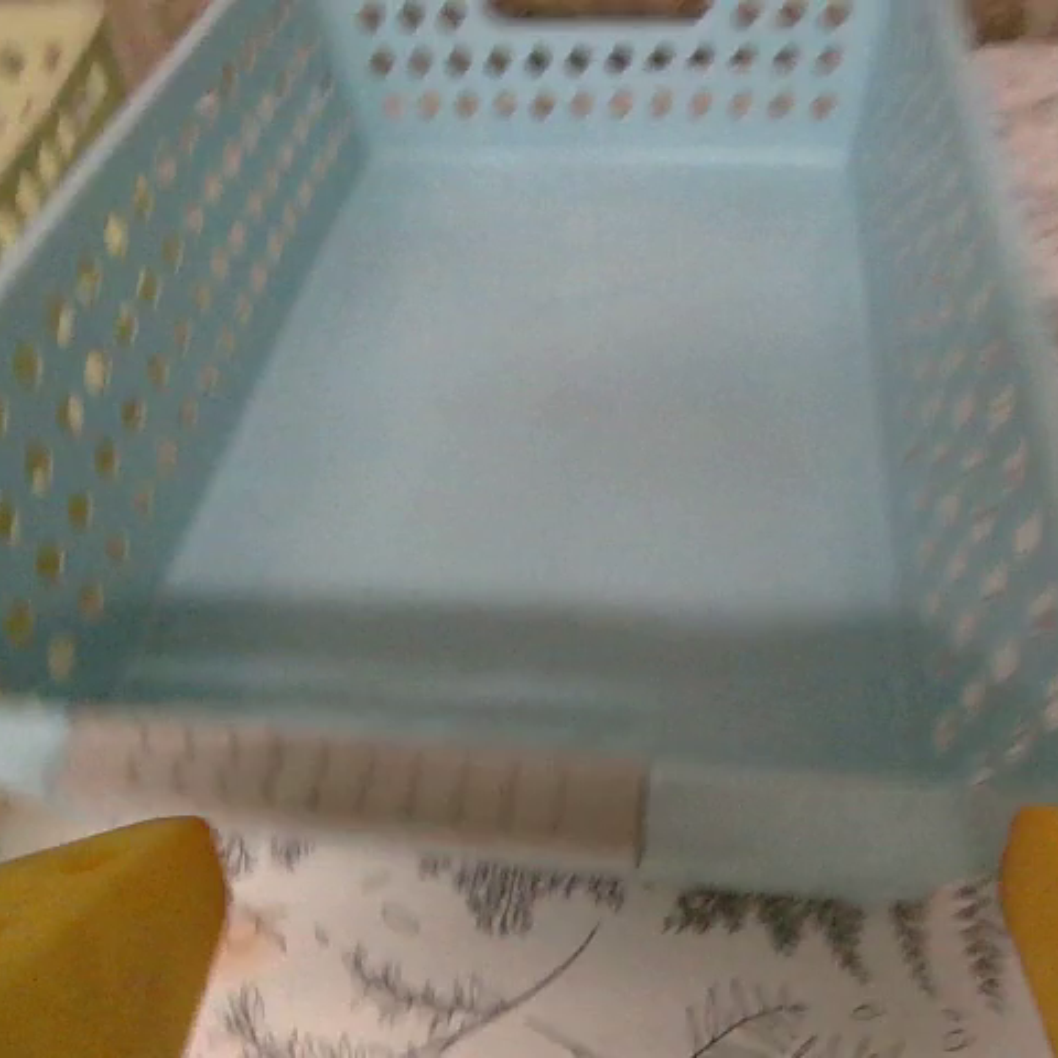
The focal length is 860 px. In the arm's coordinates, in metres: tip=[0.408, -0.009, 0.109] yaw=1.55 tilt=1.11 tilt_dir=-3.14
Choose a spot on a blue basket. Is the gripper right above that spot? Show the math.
Blue basket: at (554, 441)
Going straight down, the gripper lands at: (638, 1008)
Error right in the image ≈ -0.019 m
Error up in the image ≈ 0.146 m
Image right, in the arm's axes = (cos(yaw), sin(yaw)) = (cos(1.55), sin(1.55)) = (0.021, 1.000)
Image up, in the arm's axes = (-sin(yaw), cos(yaw)) = (-1.000, 0.021)
Move = error right × image right + error up × image up = -0.019 × (0.021, 1.000) + 0.146 × (-1.000, 0.021) = (-0.146, -0.016) m
Goal = tip + move = (0.408, -0.009) + (-0.146, -0.016) = (0.262, -0.025) m
Distance to move = √((-0.146)² + (-0.016)²) = 0.147 m
Lined up (within 0.02 m)? 0.147 ≥ 0.02, so no
